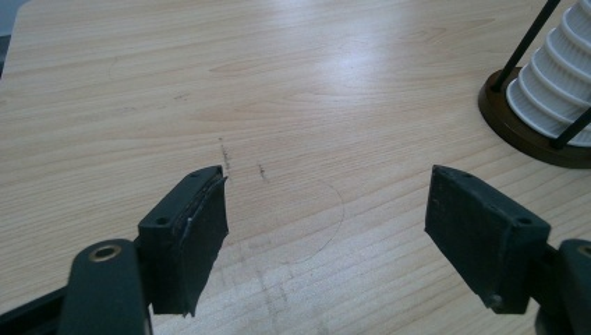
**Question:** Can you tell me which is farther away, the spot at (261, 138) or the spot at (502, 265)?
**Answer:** The spot at (261, 138).

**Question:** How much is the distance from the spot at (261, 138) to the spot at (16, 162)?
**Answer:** Approximately 158 mm.

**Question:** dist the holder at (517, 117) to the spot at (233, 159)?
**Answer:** Approximately 214 mm.

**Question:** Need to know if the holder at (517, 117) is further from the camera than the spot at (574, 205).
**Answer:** Yes.

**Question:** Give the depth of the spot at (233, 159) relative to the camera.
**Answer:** Approximately 202 mm.

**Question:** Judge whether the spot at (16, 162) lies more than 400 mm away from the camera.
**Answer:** No.

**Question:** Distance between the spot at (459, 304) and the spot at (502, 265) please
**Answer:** Approximately 105 mm.

